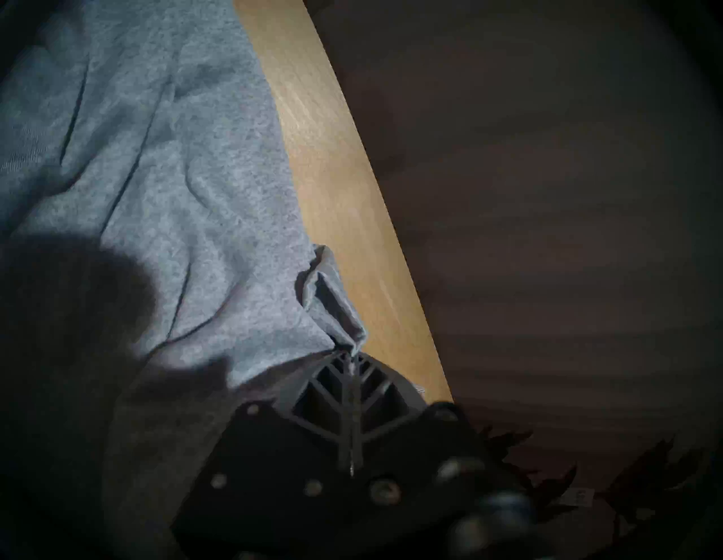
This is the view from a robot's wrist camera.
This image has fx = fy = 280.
Query: Which of pixel [228, 49] or pixel [609, 177] is the shorter distance from the camera?
Result: Pixel [228, 49]
Query: So how far is pixel [531, 219] from pixel [264, 437], in centimetres?
Result: Approx. 75.4 cm
Query: Can you tell how far pixel [568, 261] is from the camera, in centimetres?
Result: Approx. 63.6 cm
Query: Depth reading at pixel [435, 95], in centimetres?
Result: Approx. 59.6 cm
Query: Ranking pixel [264, 437] and pixel [531, 219] by distance from the camera, which comes out farther?
Result: Pixel [531, 219]
Query: I want to know how far pixel [568, 261] is from pixel [609, 177]. Report lengths in centimetres.
Result: Approx. 22.4 cm
Query: What's the spatial distance between pixel [435, 95] and pixel [581, 326], in centimetres?
Result: Approx. 73.2 cm
